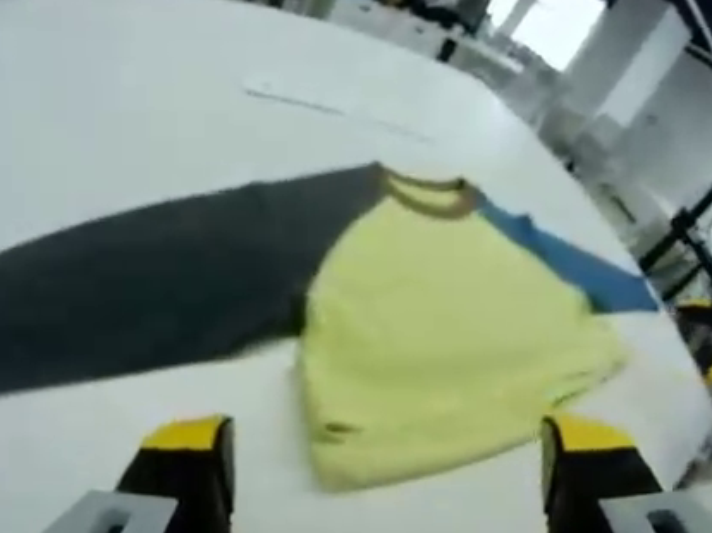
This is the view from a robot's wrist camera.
In terms of distance from the camera, does the spot at pixel (659, 33) exceed the spot at pixel (76, 196)?
(A) Yes (B) No
(A) Yes
0.09 meters — is the spot at pixel (196, 277) closer than that to the camera?
(A) No (B) Yes
(A) No
the spot at pixel (592, 410) further than 0.1 meters from cam
(A) No (B) Yes
(B) Yes
distance camera the spot at pixel (685, 355)
(A) 0.201 meters (B) 0.092 meters (C) 0.439 meters (D) 0.042 meters
(C) 0.439 meters
does the spot at pixel (241, 202) sit closer to the lens than the spot at pixel (191, 353) does
(A) Yes (B) No
(B) No
Please estimate how far the spot at pixel (241, 202) lies from the spot at pixel (191, 353).
(A) 0.015 meters (B) 0.135 meters (C) 0.065 meters (D) 0.031 meters
(B) 0.135 meters
